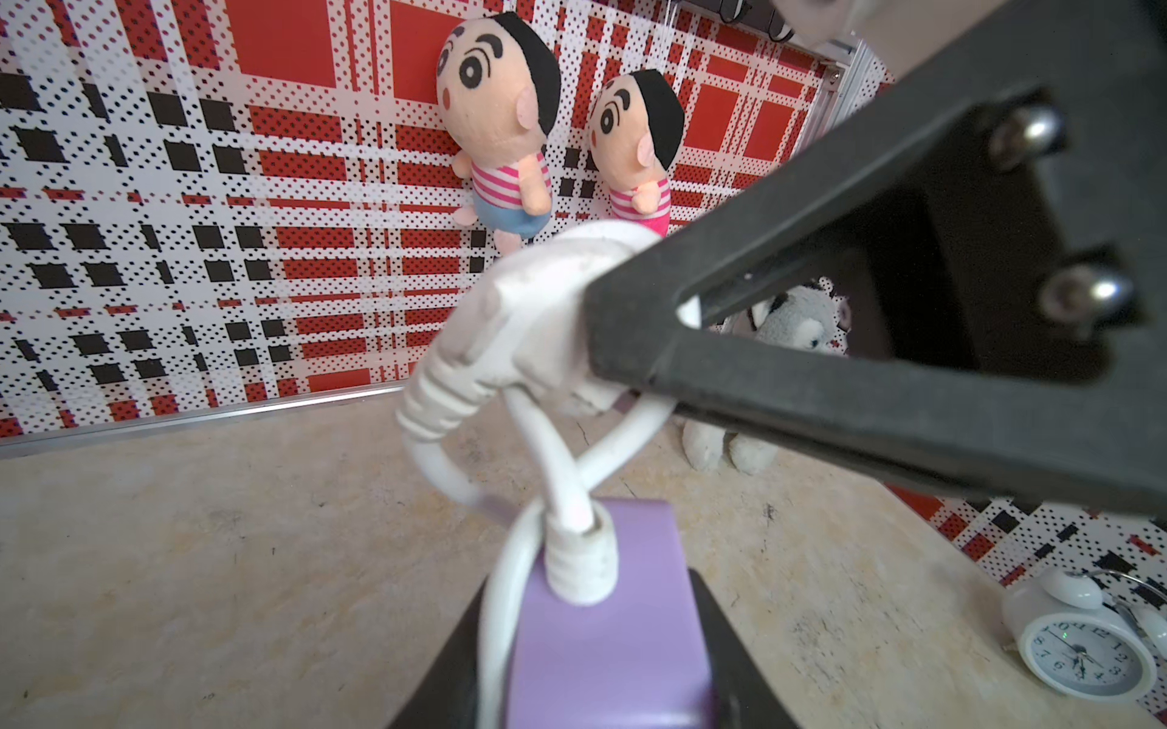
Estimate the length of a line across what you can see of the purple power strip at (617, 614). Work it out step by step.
Real size ≈ 3.0 cm
Endpoints: (521, 614), (697, 614)
Size in the image = 697 − 521 = 176 px
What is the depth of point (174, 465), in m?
0.384
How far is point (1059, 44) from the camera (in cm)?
4.9
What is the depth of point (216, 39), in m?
0.320
